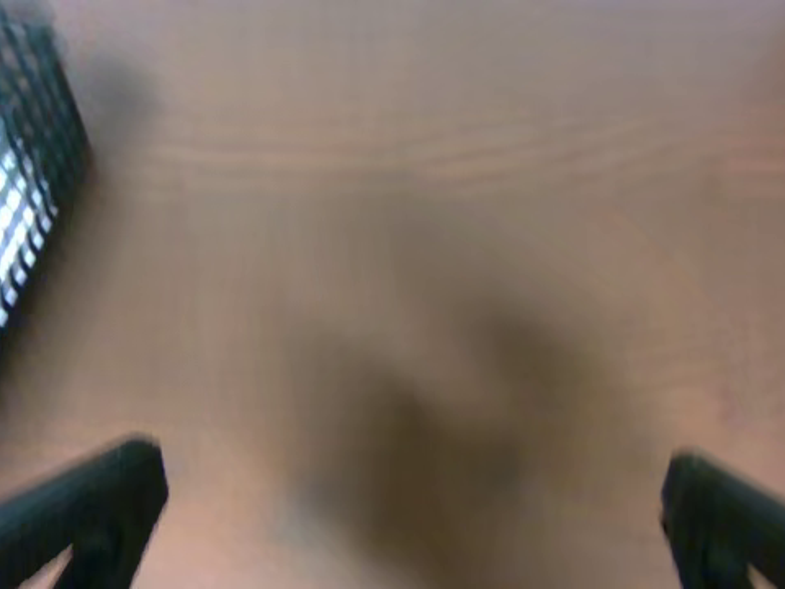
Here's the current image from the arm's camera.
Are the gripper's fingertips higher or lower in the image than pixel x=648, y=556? higher
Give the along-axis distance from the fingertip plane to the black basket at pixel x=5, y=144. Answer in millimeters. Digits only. 191
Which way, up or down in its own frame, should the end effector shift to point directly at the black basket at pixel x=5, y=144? up
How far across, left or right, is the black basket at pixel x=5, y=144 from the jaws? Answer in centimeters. 19.9 left
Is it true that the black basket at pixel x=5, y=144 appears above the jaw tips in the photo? yes
